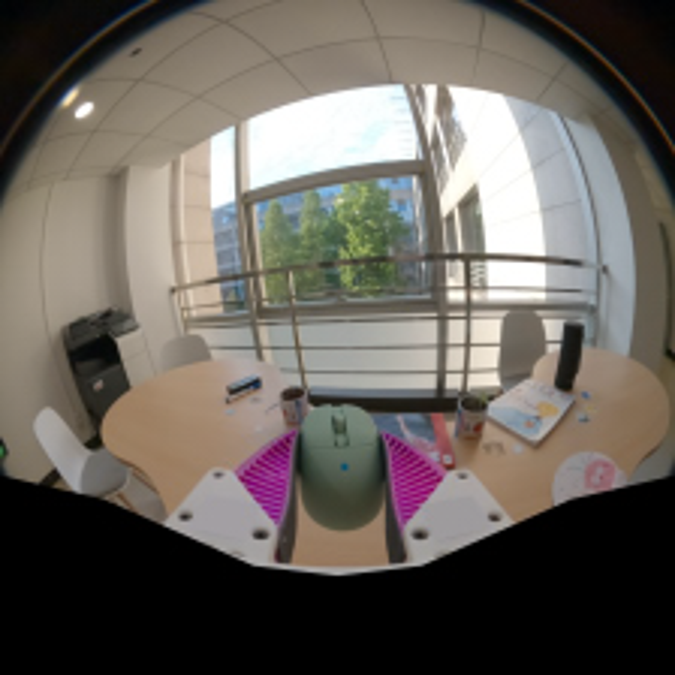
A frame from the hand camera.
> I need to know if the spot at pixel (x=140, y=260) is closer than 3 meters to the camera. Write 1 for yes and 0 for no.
1
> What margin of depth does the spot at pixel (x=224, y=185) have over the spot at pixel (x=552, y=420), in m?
1.56 meters
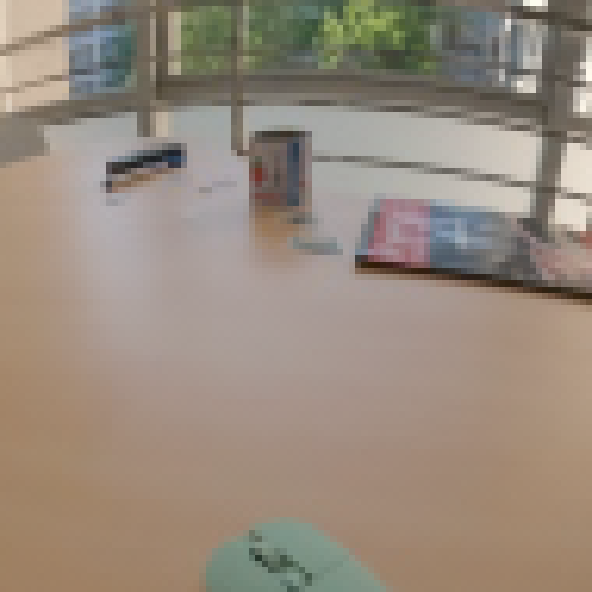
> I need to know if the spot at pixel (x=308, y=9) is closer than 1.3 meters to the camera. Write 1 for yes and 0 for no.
0
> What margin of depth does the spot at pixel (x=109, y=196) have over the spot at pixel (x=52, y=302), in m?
0.28 meters
